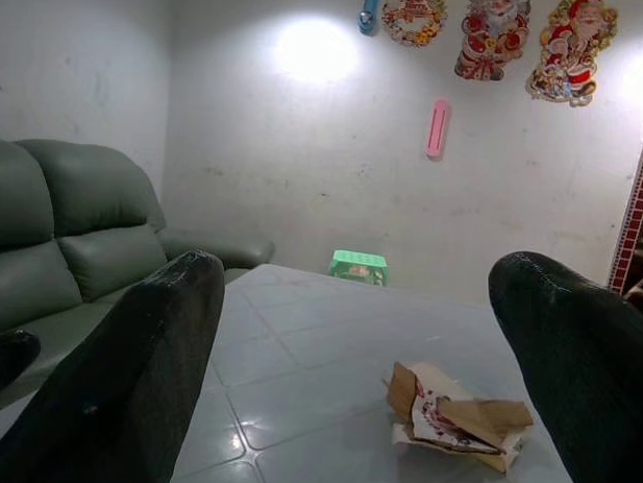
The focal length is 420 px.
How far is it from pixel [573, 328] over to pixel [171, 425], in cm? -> Best guess: 7.1 cm.
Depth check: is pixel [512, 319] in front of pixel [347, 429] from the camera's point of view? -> Yes
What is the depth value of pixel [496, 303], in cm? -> The camera is 10.2 cm from pixel [496, 303].
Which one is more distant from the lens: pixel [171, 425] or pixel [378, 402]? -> pixel [378, 402]
